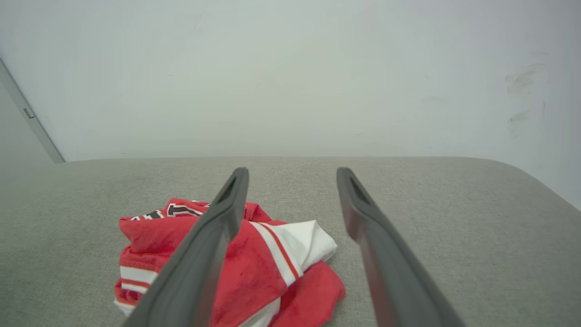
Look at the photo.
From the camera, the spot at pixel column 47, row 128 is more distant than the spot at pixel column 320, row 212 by 43 cm.
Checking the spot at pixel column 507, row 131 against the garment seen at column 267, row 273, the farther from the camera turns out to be the spot at pixel column 507, row 131.
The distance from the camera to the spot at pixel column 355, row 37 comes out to 47 cm.
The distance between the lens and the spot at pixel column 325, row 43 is 49 cm.
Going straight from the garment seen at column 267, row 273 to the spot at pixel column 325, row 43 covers 48 cm.
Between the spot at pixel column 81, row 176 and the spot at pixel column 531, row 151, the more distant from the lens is the spot at pixel column 531, row 151.
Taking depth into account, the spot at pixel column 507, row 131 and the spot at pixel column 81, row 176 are 98 cm apart.
